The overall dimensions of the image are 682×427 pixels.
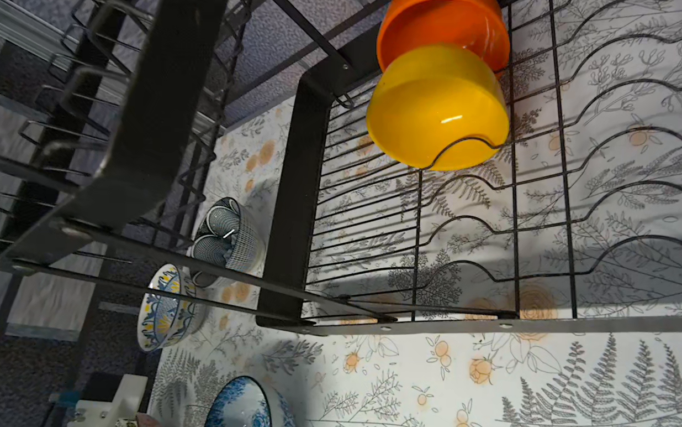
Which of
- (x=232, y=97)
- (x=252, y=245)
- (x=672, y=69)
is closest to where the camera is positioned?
(x=672, y=69)

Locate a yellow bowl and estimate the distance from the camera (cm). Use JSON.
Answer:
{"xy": [434, 109], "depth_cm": 30.8}

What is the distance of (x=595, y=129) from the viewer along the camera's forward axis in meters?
0.26

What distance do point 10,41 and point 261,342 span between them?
0.56 meters

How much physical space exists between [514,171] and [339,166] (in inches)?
9.22

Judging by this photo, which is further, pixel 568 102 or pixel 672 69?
pixel 568 102

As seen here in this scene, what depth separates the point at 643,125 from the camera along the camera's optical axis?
0.23 meters

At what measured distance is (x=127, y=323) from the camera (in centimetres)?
68.2

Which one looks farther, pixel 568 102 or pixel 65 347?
pixel 65 347

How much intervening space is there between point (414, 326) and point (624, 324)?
16.1 cm

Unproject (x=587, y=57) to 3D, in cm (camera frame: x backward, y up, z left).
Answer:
(-26.3, 11.1, -18.8)

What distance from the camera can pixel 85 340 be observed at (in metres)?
0.64

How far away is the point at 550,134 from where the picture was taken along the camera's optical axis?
0.931ft

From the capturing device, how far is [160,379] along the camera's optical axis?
626mm

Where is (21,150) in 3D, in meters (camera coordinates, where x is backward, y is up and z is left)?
(-0.652, 0.078, 0.448)

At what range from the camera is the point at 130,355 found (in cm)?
67.0

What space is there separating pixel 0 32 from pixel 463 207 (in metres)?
0.71

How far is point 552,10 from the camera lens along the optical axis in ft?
0.99

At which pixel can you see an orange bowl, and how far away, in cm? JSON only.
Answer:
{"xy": [440, 12], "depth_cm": 32.8}
